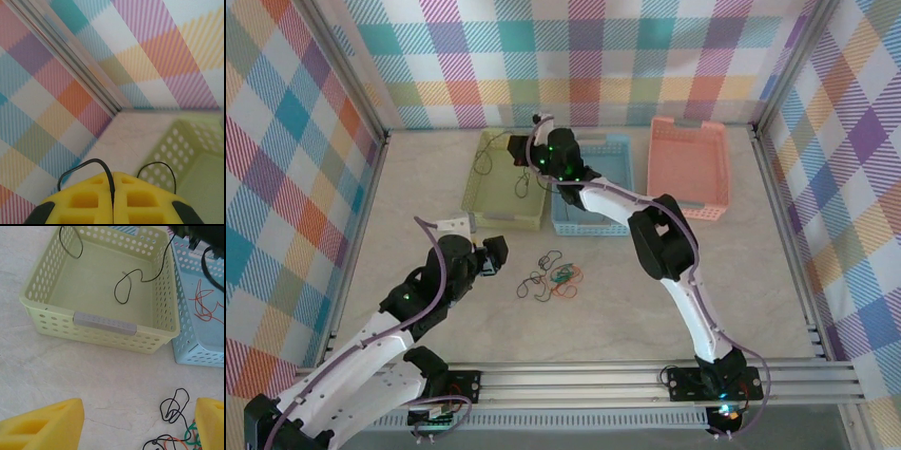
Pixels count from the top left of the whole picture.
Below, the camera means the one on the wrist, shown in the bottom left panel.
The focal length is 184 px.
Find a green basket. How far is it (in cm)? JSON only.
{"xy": [103, 324], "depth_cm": 22.6}
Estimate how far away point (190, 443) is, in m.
0.264
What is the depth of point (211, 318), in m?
0.427
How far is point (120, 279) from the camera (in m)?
0.395
